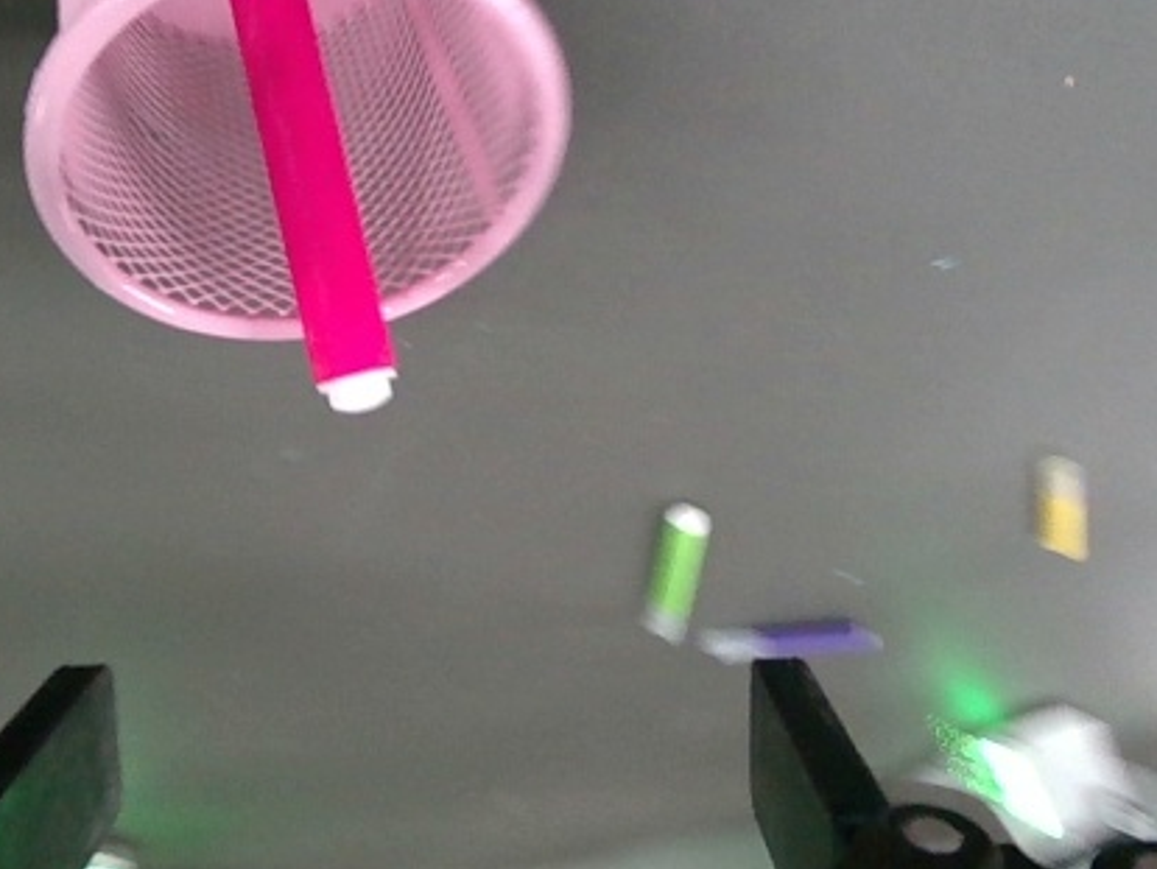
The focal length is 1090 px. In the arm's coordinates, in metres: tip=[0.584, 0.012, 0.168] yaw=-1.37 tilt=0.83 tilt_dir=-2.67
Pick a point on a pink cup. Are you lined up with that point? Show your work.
Pink cup: pixel (417, 29)
Going straight down, the gripper lands at: (353, 401)
Offset right in the image ≈ 0.032 m
Offset up in the image ≈ 0.024 m
Image right, in the arm's axes = (cos(yaw), sin(yaw)) = (cos(-1.37), sin(-1.37)) = (0.199, -0.980)
Image up, in the arm's axes = (-sin(yaw), cos(yaw)) = (0.980, 0.199)
Move = offset right * image right + offset up * image up = 0.032 * (0.199, -0.980) + 0.024 * (0.980, 0.199) = (0.030, -0.027) m
New position = tip + move = (0.584, 0.012) + (0.030, -0.027) = (0.614, -0.015) m
Distance to move = sqrt(0.030^2 + (-0.027)^2) = 0.040 m
Lined up (within 0.02 m)? 0.040 >= 0.02, so no
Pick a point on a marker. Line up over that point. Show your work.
Marker: pixel (303, 171)
Going straight down, the gripper lands at: (353, 401)
Offset right in the image ≈ 0.001 m
Offset up in the image ≈ 0.035 m
Image right, in the arm's axes = (cos(yaw), sin(yaw)) = (cos(-1.37), sin(-1.37)) = (0.199, -0.980)
Image up, in the arm's axes = (-sin(yaw), cos(yaw)) = (0.980, 0.199)
Move = offset right * image right + offset up * image up = 0.001 * (0.199, -0.980) + 0.035 * (0.980, 0.199) = (0.034, 0.006) m
New position = tip + move = (0.584, 0.012) + (0.034, 0.006) = (0.618, 0.018) m
Distance to move = sqrt(0.034^2 + 0.006^2) = 0.035 m
Lined up already (within 0.02 m)? 0.035 >= 0.02, so no
